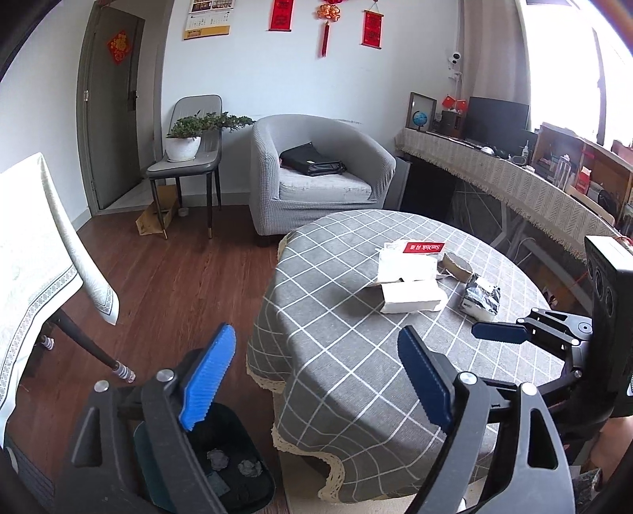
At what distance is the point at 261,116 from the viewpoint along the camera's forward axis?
1.375 m

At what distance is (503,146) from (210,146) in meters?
1.879

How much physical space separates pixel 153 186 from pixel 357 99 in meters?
1.424

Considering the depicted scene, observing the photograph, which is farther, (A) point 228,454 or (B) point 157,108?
(B) point 157,108

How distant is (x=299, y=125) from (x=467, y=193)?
1292mm

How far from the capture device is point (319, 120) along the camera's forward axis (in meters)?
1.397

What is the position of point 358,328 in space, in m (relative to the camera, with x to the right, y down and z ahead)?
(0.045, 0.068, 0.241)

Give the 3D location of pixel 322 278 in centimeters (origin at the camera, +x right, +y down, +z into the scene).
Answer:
(1.0, 2.0, 30.2)

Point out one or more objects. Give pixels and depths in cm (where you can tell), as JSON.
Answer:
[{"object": "grey armchair", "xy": [324, 188], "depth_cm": 111.3}, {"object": "grey checked cloth", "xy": [336, 356], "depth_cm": 21.1}, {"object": "long draped desk", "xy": [514, 182], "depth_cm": 73.0}, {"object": "dark bin", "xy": [234, 475]}, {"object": "red card", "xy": [425, 247], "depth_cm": 31.7}, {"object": "white foam block", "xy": [412, 285], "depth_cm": 25.2}]

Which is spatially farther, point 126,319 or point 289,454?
point 126,319

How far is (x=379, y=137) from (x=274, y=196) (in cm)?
105.2

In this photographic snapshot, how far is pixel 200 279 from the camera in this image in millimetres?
1030

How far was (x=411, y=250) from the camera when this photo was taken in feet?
1.024

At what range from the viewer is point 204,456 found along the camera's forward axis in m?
0.431

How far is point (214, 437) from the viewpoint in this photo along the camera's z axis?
439mm

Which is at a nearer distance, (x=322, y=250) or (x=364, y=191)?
(x=322, y=250)

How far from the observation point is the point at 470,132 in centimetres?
135.2

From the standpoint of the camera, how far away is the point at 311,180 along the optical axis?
1.142 meters
